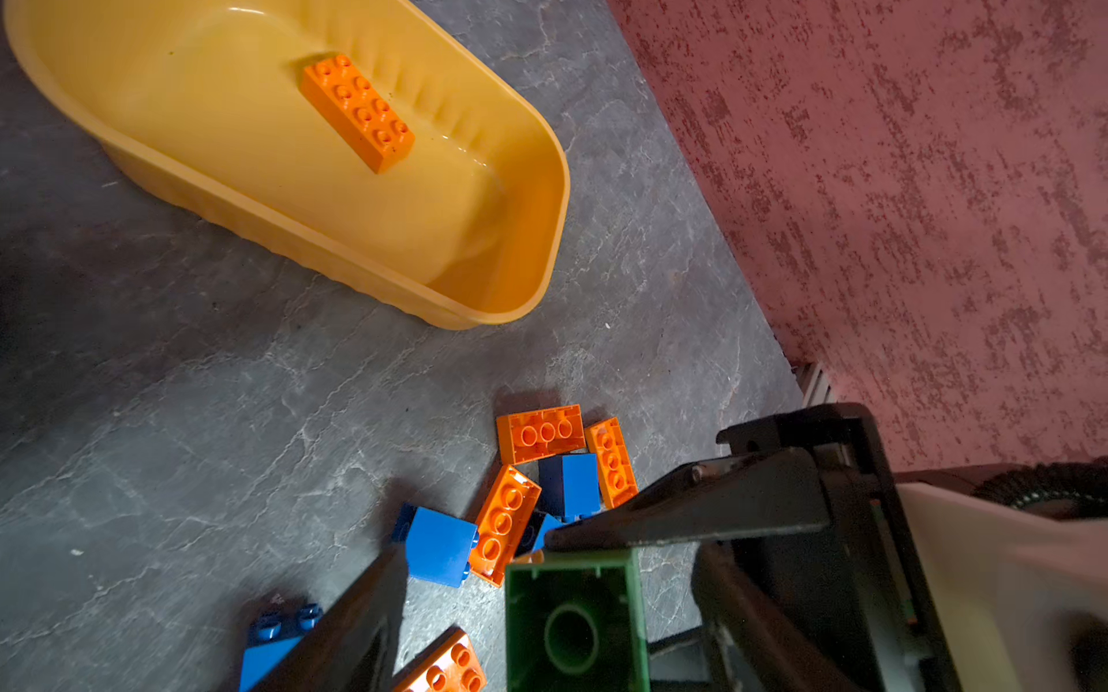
1. If this photo were mirrored left to right, would the part of the yellow tub at (175, 78) end up on the right half?
Yes.
2. If you guide a person sharing the camera's view toward the orange brick at (336, 90) by clock directions, with 12 straight ahead, is it closer to 9 o'clock or 3 o'clock?
9 o'clock.
3. Drag the orange brick at (336, 90) horizontally toward the nearest side edge of the frame. Which of its sides is at the back, left or right?
Right.
